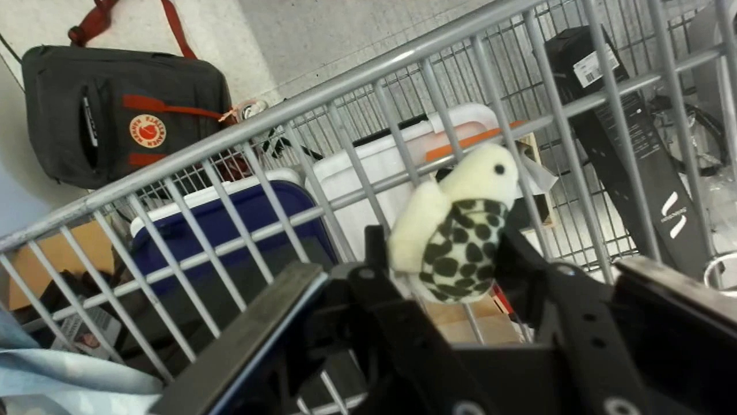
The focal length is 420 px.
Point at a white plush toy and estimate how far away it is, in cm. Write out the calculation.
Location: (446, 232)
Edges: (406, 207), (500, 233)
Size in the image = √((500 − 406)² + (233 − 207)²) = 98 px
Actual size ≈ 3.6 cm
Distance = focal length × actual size ÷ size in the image = 420 × 3.6 ÷ 98 = 15.4 cm
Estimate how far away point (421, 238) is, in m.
0.156
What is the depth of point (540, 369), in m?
0.090
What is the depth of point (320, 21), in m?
0.848
